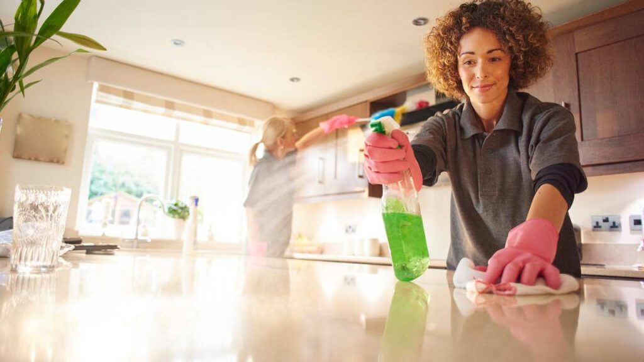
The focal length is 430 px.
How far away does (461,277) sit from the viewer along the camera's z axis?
567 mm

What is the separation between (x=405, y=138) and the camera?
79 cm

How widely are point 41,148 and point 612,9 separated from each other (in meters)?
4.11

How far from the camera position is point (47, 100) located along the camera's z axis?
3572 mm

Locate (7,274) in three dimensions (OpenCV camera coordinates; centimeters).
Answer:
(-43, 13, 58)

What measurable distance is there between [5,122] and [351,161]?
2.82 meters

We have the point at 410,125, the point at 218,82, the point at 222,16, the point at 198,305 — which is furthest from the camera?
the point at 218,82

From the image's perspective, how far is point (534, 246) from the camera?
2.09 feet

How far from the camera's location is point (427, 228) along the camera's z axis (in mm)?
3617

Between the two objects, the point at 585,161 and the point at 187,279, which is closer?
the point at 187,279

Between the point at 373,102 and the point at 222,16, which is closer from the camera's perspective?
the point at 222,16

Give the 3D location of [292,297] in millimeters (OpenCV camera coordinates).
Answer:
(-27, 104, 380)

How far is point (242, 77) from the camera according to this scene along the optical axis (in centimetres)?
399

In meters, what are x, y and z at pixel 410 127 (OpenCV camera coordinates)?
(0.73, -0.44, 3.51)

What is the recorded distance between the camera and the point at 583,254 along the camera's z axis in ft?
8.67

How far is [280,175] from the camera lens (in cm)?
305

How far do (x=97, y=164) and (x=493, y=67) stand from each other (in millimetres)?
3770

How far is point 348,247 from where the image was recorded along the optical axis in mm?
3984

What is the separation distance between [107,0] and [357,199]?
2.65 m

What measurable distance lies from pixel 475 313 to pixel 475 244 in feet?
2.70

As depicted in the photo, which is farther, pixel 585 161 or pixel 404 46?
pixel 404 46

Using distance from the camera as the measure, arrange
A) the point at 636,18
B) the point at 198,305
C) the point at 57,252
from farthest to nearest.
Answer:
the point at 636,18 > the point at 57,252 > the point at 198,305

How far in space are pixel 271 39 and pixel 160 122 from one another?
1.67 meters
